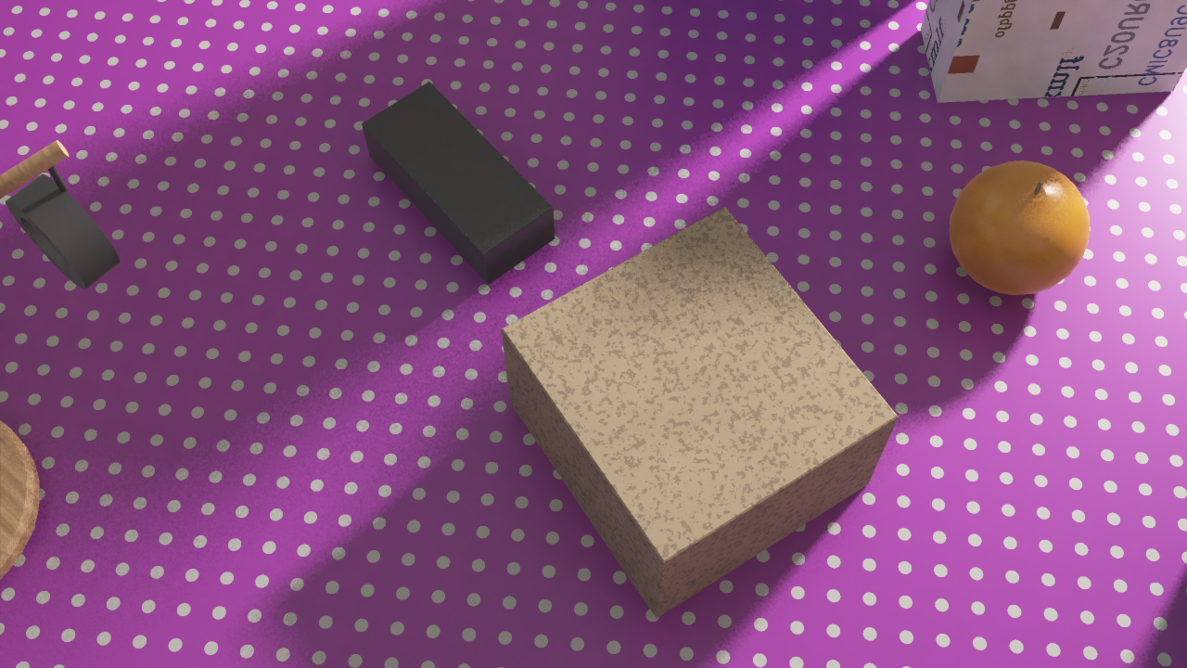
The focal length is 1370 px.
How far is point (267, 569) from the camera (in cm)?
70.8
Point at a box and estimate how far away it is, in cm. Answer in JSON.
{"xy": [694, 407], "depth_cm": 65.7}
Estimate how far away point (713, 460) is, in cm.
64.4
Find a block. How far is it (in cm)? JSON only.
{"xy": [459, 182], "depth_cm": 78.4}
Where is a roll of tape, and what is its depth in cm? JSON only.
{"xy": [63, 231], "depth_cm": 58.5}
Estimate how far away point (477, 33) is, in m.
0.880
